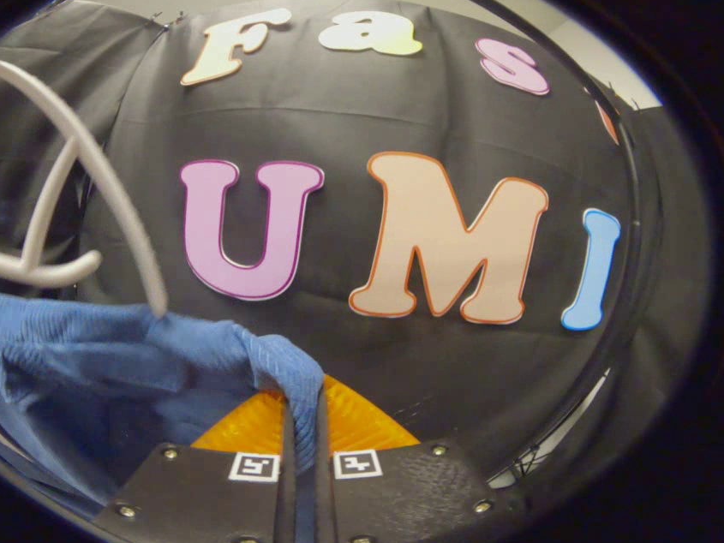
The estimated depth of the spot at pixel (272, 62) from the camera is 16.5 in.
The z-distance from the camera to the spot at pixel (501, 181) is 16.7 in.
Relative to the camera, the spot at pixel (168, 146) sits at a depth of 16.8 in.
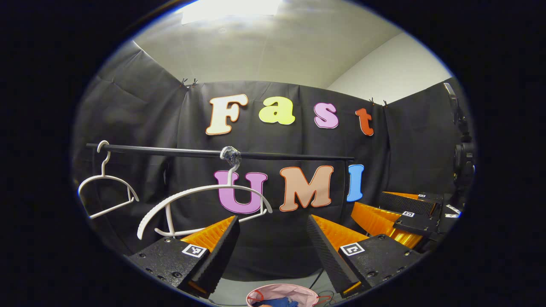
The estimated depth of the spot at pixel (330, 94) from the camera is 34.8 in.
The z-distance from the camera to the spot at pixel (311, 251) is 26.0 in.
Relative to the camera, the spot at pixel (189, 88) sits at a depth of 33.2 in.
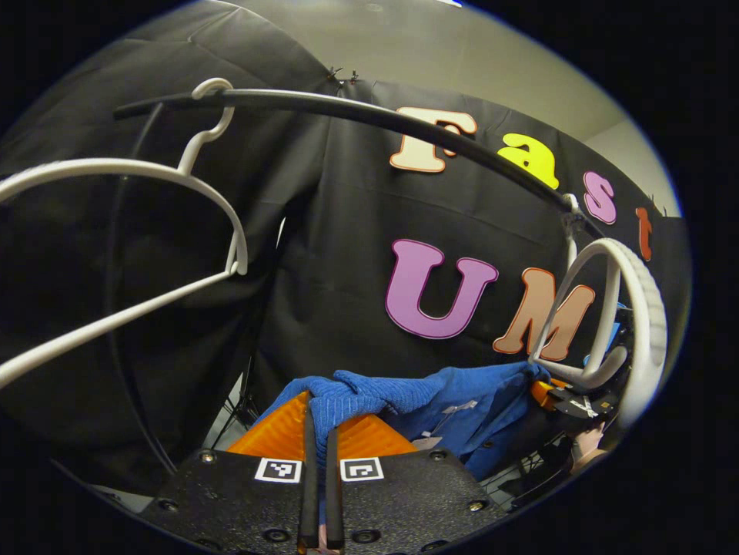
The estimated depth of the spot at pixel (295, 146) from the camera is 25.9 in.
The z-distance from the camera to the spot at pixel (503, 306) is 24.7 in.
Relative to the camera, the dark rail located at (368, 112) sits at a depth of 4.9 in.
